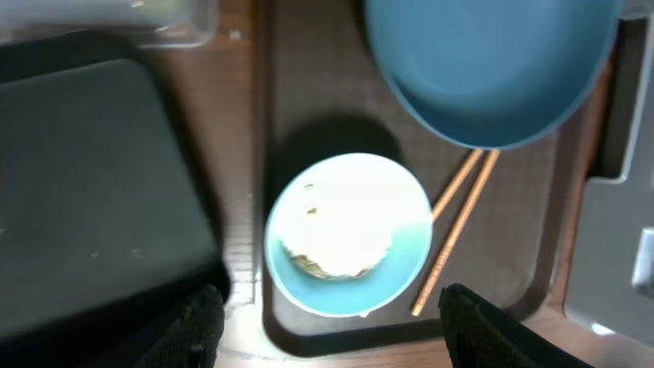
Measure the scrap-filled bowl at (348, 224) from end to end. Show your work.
Physical size ≈ 12.1 cm
Opposite edges: (265, 235), (430, 235)
Apparent size = 430 - 265 = 165 px
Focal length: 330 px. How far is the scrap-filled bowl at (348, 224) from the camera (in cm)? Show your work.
Depth = focal length · physical size / apparent size = 330 · 12.1 / 165 = 24.2 cm
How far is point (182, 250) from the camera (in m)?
0.247
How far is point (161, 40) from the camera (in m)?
0.215
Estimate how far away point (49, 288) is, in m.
0.228
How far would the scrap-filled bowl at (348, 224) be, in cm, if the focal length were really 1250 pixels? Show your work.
Depth = focal length · physical size / apparent size = 1250 · 12.1 / 165 = 91.7 cm
